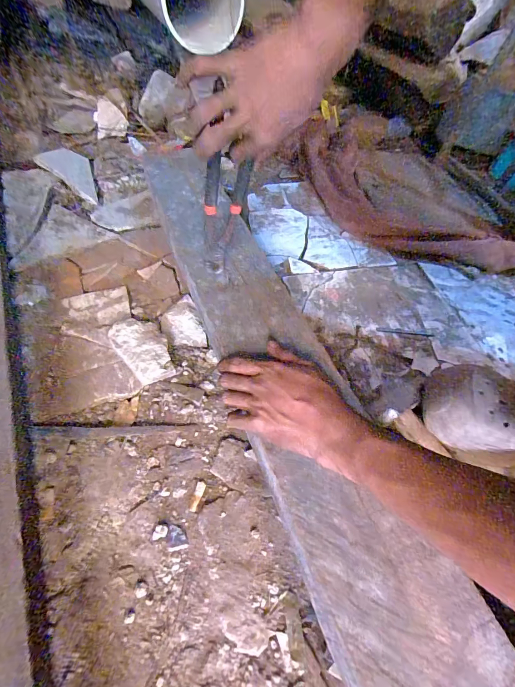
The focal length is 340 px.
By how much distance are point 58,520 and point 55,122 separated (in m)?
0.981

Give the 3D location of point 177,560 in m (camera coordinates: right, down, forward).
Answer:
(-0.082, 0.223, 0.350)

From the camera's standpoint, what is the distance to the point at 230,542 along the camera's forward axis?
35.3cm

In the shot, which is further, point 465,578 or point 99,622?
point 99,622

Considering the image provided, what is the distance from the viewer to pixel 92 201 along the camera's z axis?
735 millimetres

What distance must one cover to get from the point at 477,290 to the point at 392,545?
20.91 inches

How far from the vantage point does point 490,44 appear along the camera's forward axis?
38.61 inches

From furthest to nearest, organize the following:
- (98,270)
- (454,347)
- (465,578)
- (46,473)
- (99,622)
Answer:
1. (98,270)
2. (454,347)
3. (46,473)
4. (99,622)
5. (465,578)

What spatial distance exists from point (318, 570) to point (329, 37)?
1040 mm

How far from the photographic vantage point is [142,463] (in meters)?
0.403

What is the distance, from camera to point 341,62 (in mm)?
889

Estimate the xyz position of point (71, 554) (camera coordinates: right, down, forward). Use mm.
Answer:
(-185, 210, 340)

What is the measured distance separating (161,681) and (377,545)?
8.76 inches

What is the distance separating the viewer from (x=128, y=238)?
64.7 centimetres

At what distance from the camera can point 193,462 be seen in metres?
0.406

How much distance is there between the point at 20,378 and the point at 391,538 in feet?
1.563

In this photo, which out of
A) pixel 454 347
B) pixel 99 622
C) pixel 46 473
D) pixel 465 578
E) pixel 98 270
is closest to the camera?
pixel 465 578

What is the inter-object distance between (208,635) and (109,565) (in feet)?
0.380

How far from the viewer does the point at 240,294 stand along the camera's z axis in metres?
0.458

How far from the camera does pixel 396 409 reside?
0.417 meters

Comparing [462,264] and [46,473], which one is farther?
[462,264]

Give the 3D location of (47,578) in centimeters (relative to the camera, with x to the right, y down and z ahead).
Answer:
(-20.0, 22.4, 32.6)

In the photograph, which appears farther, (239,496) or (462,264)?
(462,264)
